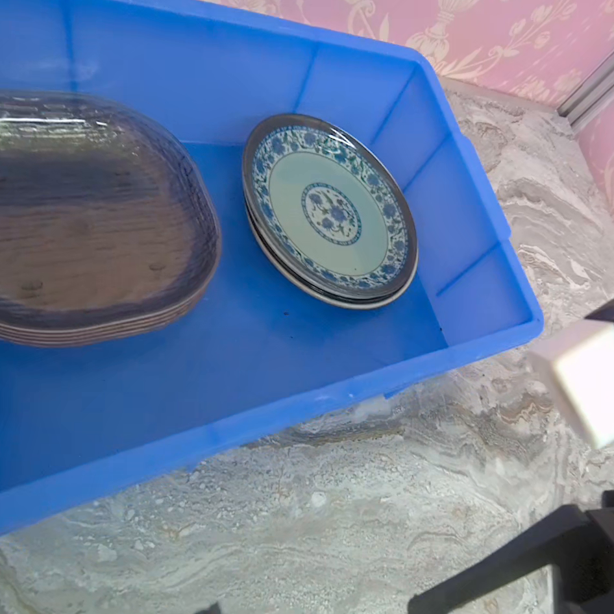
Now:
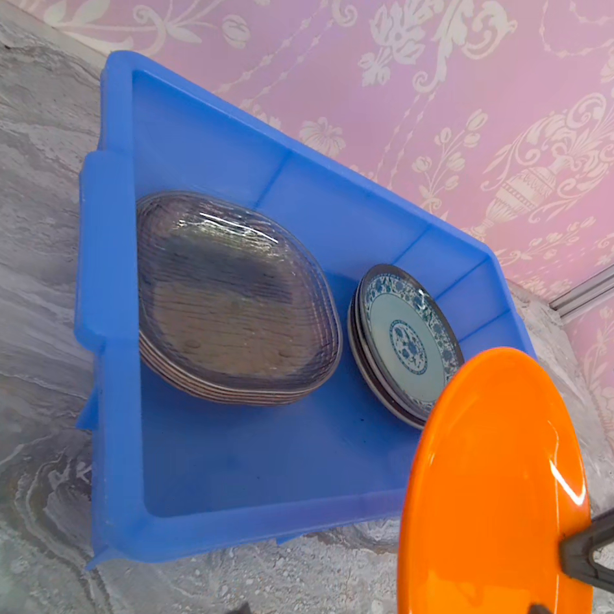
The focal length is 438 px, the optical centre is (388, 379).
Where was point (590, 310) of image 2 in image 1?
[608, 105]
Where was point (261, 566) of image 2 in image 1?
[172, 484]
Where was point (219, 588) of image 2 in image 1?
[124, 513]
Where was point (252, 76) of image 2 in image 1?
out of view
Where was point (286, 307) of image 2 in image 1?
[152, 207]
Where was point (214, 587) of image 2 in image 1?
[118, 513]
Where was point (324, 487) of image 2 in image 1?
[238, 392]
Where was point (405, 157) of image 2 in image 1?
out of view
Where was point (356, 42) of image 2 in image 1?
out of view
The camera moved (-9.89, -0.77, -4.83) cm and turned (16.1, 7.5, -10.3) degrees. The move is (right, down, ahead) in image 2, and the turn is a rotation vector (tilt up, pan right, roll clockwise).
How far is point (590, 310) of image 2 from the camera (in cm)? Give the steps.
Match in image 1: (608, 105)
Lens distortion: small, but non-square pixels can throw off triangulation
Depth ≈ 86.4 cm
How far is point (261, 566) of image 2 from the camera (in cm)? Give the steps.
Match in image 1: (172, 484)
Lens distortion: small, but non-square pixels can throw off triangulation
Depth ≈ 26.8 cm
